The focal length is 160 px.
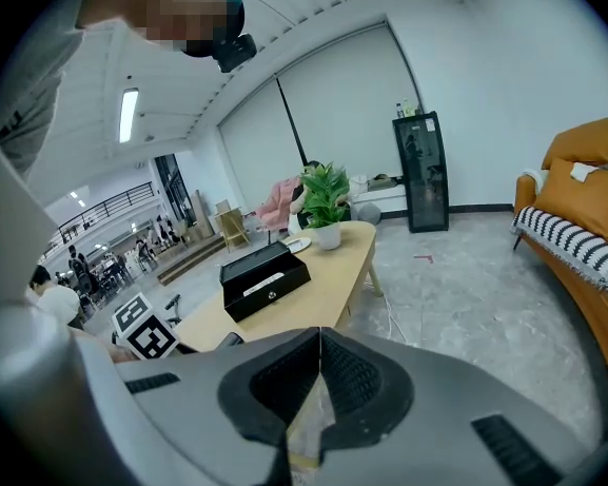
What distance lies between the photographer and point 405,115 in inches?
41.67

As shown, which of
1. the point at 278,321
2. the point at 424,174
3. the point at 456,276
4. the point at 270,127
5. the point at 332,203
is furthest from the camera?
the point at 270,127

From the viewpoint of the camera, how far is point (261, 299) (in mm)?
397

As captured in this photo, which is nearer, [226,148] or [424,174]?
[424,174]

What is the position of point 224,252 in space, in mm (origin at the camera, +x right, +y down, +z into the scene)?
(-1585, 180, 3066)

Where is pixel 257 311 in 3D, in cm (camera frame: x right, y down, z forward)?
(-12.5, 18.0, 39.9)

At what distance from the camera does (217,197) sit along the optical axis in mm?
3621

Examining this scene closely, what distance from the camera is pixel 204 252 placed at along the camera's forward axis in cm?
331.9

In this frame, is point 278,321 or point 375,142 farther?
point 375,142

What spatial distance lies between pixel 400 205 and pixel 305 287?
6.224ft

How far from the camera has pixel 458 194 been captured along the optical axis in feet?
4.335

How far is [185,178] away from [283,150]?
3577mm

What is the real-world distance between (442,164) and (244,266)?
160.1cm

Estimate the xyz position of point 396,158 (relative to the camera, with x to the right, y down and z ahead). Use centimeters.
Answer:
(112.6, -106.4, 166.8)

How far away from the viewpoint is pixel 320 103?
182.6 centimetres

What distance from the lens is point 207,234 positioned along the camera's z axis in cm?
417.7

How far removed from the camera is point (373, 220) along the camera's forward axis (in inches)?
73.28

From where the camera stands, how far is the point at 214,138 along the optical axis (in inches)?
113.53

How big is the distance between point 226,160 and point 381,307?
3798mm

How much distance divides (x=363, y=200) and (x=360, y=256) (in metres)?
1.733

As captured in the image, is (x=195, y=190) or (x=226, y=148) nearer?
(x=226, y=148)

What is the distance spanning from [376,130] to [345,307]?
7.170 ft

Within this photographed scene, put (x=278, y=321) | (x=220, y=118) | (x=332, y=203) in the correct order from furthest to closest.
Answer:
(x=220, y=118)
(x=332, y=203)
(x=278, y=321)
